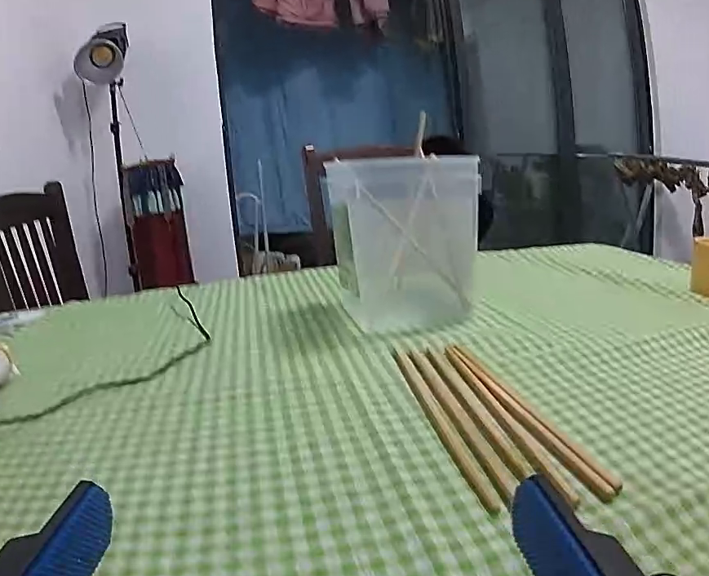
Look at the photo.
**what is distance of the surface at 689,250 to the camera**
2.59 m

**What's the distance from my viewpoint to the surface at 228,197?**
2.06 m

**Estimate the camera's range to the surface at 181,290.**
0.77 m

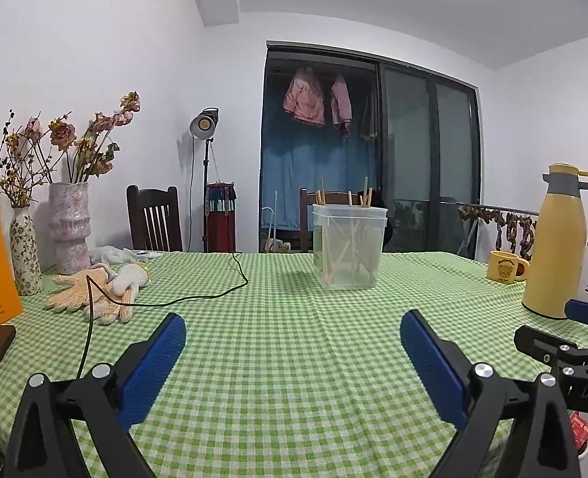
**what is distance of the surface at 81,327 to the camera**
0.31 m

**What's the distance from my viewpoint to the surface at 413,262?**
0.81 m

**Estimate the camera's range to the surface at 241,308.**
0.45 m

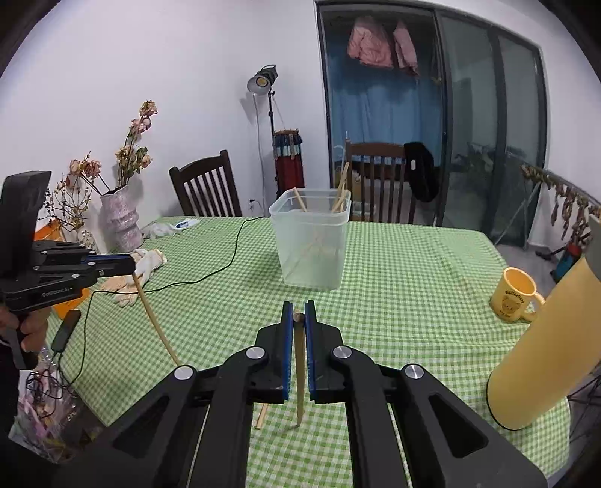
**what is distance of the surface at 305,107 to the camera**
1.67 m

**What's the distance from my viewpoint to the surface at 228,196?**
1.25 m

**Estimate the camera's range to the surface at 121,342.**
0.36 m

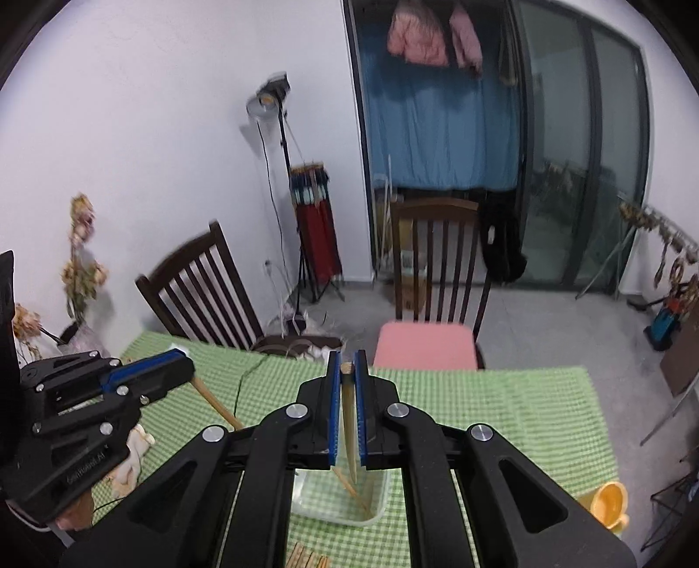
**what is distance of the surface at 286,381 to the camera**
0.57 m

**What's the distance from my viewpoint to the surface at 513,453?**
0.05 m

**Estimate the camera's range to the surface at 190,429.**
0.46 m

